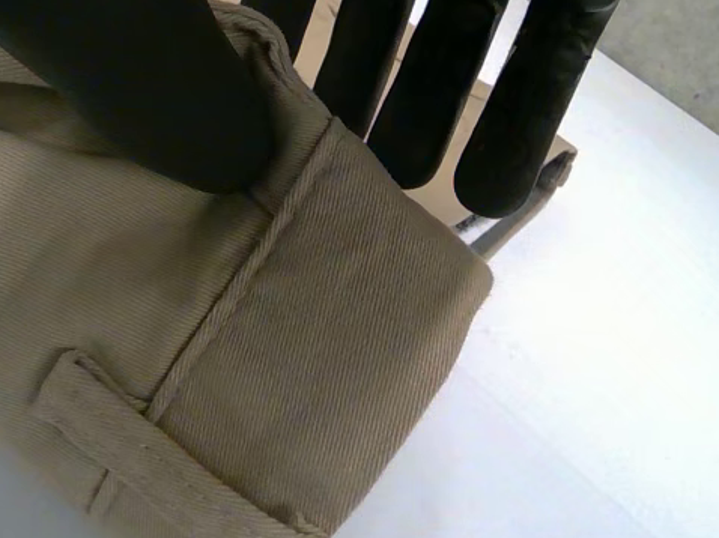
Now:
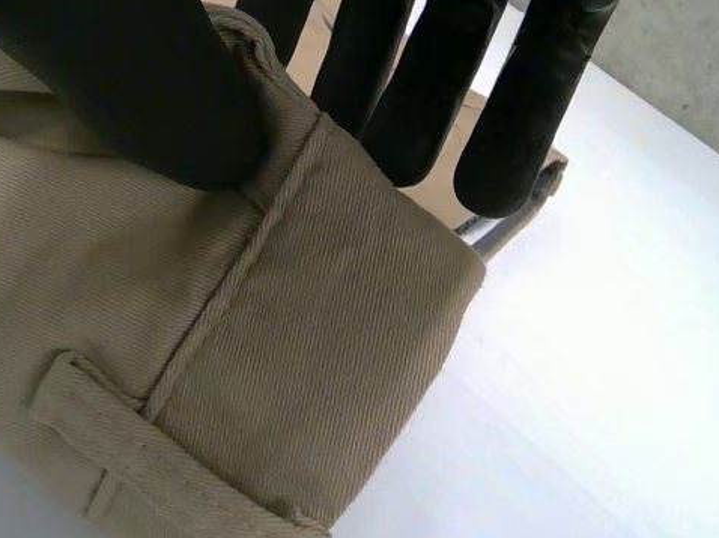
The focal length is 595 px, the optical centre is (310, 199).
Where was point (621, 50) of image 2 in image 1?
[631, 39]
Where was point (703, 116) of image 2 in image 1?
[714, 106]
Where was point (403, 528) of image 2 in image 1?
[411, 521]
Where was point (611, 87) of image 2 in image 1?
[620, 77]
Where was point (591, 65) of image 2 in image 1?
[597, 58]
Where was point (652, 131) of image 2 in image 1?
[662, 121]
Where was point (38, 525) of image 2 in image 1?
[43, 517]
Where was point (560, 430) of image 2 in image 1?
[569, 423]
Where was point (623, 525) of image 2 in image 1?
[633, 518]
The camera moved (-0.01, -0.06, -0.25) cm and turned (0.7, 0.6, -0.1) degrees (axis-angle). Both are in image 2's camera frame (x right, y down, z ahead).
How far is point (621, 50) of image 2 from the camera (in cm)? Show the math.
Same point in image 1: (631, 39)
Lens distortion: small
With the camera's turn undone = (631, 39) rotated by (-0.7, -0.6, 0.1) degrees = (622, 48)
Disparity in y = 48 − 50 = -2 px, too small to triangulate
Estimated depth ≈ 63.1 cm
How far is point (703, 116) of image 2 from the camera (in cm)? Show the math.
Same point in image 1: (714, 106)
Lens distortion: small
With the camera's turn undone = (714, 106) rotated by (-0.7, -0.6, 0.1) degrees = (704, 115)
Disparity in x = 704 − 703 = 1 px, too small to triangulate
Estimated depth ≈ 61.6 cm
